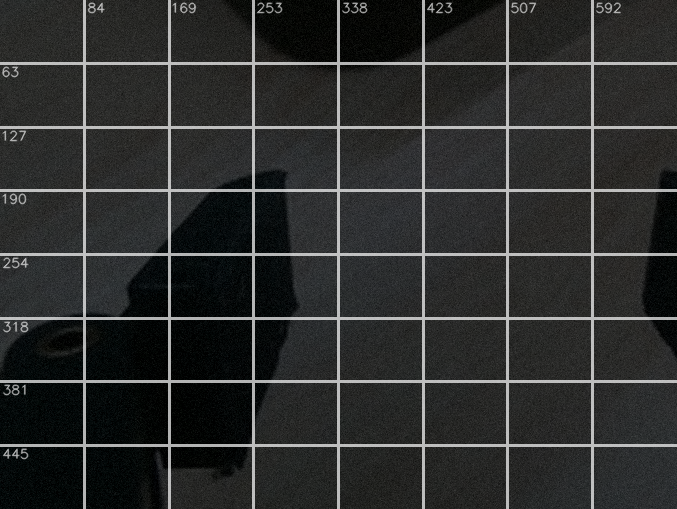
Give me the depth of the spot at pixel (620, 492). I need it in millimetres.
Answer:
168mm
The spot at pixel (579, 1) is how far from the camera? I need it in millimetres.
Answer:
254mm
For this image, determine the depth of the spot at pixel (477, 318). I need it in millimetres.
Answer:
193mm
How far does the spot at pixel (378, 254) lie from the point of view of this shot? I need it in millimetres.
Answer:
205mm
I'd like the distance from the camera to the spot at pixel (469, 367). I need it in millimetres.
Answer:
187mm
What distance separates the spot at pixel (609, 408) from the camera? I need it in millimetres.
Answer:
178mm
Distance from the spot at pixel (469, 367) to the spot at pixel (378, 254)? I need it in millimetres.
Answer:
46mm
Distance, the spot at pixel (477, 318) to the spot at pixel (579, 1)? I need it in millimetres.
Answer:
153mm
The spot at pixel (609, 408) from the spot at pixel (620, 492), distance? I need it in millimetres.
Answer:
23mm
